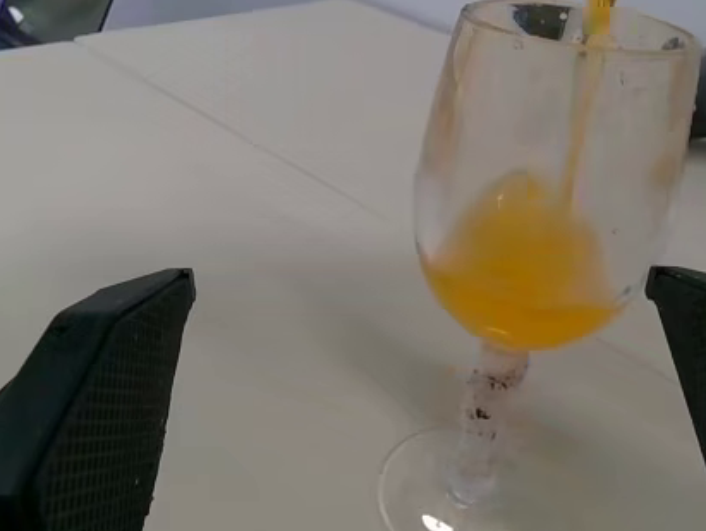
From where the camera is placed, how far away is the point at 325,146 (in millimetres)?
514

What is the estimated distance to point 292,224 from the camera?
0.412 m

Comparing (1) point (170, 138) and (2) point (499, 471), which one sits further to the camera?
(1) point (170, 138)

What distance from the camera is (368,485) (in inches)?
10.42

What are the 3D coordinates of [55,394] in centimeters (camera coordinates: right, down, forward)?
(-2.8, 1.2, 6.6)

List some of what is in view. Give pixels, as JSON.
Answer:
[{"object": "wine glass", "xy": [545, 243]}]

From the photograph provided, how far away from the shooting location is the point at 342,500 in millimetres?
258

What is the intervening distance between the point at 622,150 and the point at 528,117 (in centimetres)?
2.4

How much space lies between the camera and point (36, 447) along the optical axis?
61 mm

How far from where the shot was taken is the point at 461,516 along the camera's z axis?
25.1cm

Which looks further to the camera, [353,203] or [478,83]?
[353,203]

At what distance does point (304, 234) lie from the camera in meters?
0.404

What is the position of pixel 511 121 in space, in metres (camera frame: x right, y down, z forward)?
(0.037, -0.034, 0.159)

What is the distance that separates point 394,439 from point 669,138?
0.544 feet

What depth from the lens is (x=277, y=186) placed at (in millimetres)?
451

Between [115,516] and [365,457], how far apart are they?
20.9 centimetres

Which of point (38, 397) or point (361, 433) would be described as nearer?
point (38, 397)
